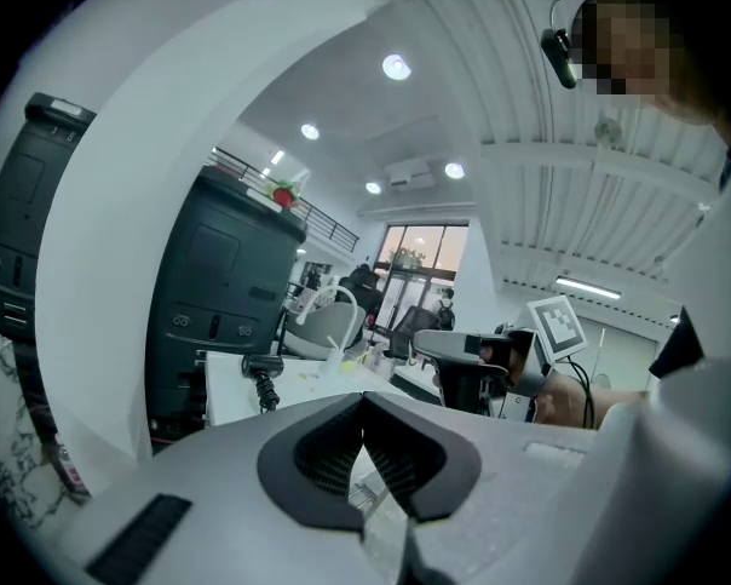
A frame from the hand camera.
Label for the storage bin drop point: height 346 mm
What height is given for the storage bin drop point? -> The height given for the storage bin drop point is 346 mm.
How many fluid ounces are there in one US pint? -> 16 fluid ounces
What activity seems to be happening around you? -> Someone handling a gripper device, perhaps for a demonstration
Of the surface at (401,219) and the point at (264,371), which one is farther from the camera? Return JSON. -> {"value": "surface at (401,219)"}
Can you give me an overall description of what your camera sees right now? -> I see a bright, high-ceilinged indoor space with white walls, ceiling lights and tall windows at the far end. Dark jaws are in the foreground, with a white table, office chairs and large dark cases beyond them. On the right, a person's hand is near a device carrying a black-and-white square marker.
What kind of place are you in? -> A bright, open office or workshop
how far between the surface at (350,248) and the point at (264,371)
(Unit: m) Return JSON. -> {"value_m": 7.10}
